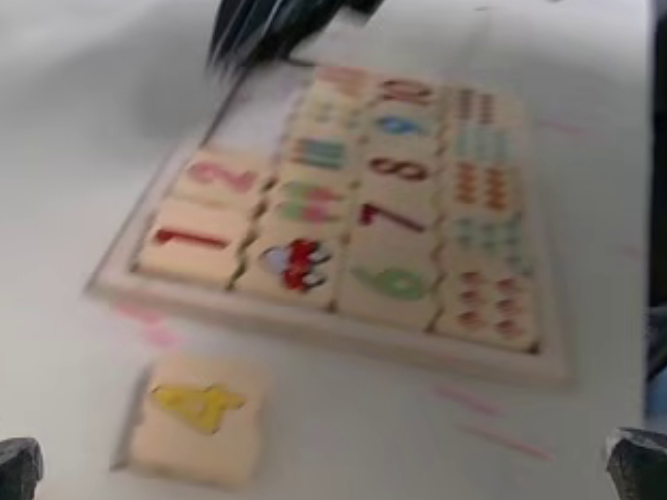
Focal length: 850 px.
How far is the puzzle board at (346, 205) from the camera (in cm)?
28.1
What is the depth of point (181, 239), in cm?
24.6
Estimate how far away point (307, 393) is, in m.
0.211
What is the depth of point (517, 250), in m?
0.268
